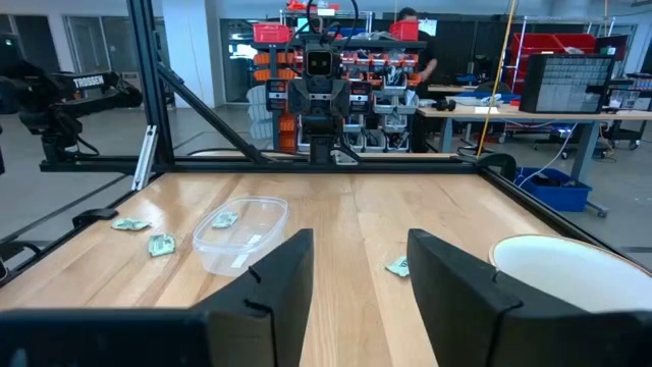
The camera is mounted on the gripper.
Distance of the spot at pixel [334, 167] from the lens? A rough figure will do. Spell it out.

seventy-four centimetres

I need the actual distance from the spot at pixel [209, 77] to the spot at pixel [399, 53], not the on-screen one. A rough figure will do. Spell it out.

three hundred sixty centimetres

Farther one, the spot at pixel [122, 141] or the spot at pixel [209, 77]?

the spot at pixel [209, 77]

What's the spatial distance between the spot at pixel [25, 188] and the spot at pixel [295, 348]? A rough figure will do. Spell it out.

three hundred eighty-three centimetres

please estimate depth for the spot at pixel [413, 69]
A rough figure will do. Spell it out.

two hundred fourteen centimetres

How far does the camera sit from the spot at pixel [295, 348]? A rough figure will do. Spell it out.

eight centimetres

